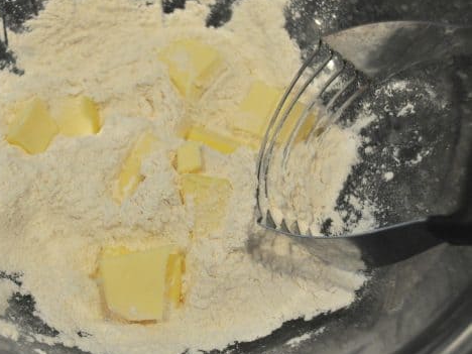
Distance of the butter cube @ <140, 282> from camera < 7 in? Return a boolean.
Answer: False
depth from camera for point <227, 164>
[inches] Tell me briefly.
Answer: Approximately 14.5 in.
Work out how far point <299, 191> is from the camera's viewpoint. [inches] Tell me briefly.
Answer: The camera is 14.9 in from point <299, 191>.
